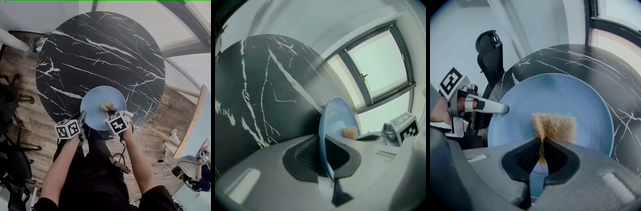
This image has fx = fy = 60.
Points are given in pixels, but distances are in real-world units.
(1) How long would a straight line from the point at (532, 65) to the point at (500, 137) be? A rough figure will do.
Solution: The point at (500, 137) lies at a distance from the point at (532, 65) of about 31 centimetres.
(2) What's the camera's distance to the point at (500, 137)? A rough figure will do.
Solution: From where the picture was taken, the point at (500, 137) is about 14 centimetres away.
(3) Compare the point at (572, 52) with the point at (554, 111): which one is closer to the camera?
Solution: In the depth comparison of the point at (572, 52) and the point at (554, 111), the closer one is the point at (554, 111).
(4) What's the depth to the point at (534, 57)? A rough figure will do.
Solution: The photo places the point at (534, 57) at a depth of 32 centimetres.
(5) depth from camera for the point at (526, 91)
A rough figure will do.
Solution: The camera is separated from the point at (526, 91) by 16 centimetres.
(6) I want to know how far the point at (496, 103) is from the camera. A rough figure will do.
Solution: The depth of the point at (496, 103) is 14 centimetres.
